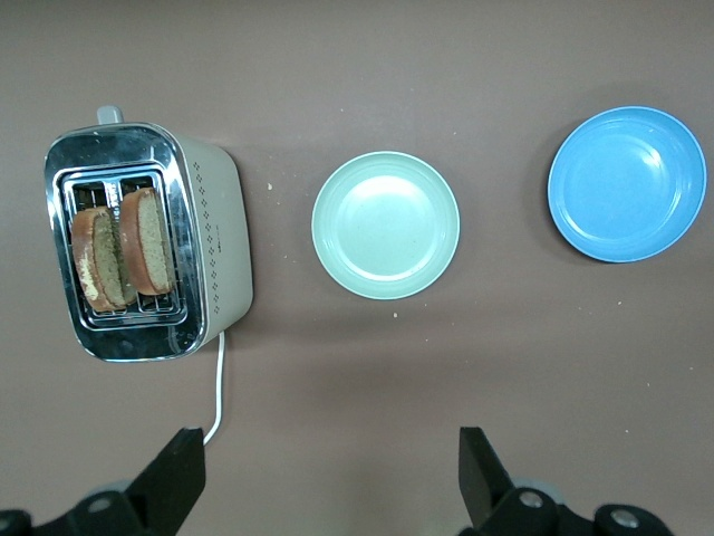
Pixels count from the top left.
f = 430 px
- The point at (592,109) nearer to the lens than the point at (78,214)? (Y/N)
- N
- which is nearer, the point at (427,468) or the point at (126,321)
- the point at (126,321)
- Tell me how far it is between the point at (126,321) and the point at (78,214).
- 11.8 centimetres
- How distant is the point at (213,195) from the point at (340,174)?
- 16.9 centimetres
- Checking: how far is the point at (213,195) from my camera right now?
- 49.9 centimetres
- What's the z-distance of the point at (340,174) from the camera?
- 57.9 centimetres
